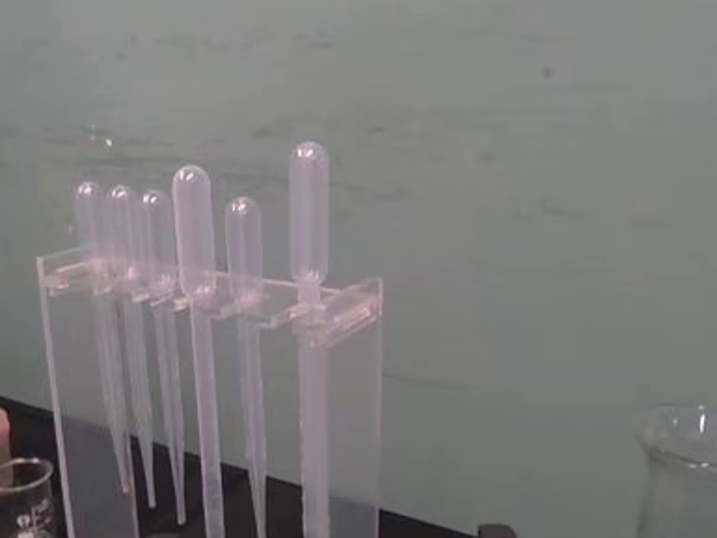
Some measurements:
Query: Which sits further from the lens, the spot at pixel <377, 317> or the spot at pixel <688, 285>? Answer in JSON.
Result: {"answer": "spot at pixel <688, 285>"}
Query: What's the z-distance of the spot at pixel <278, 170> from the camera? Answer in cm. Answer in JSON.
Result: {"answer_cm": 74.5}
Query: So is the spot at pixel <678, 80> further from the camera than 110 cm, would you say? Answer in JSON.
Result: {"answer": false}
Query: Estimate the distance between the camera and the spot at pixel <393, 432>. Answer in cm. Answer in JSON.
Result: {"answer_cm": 75.4}
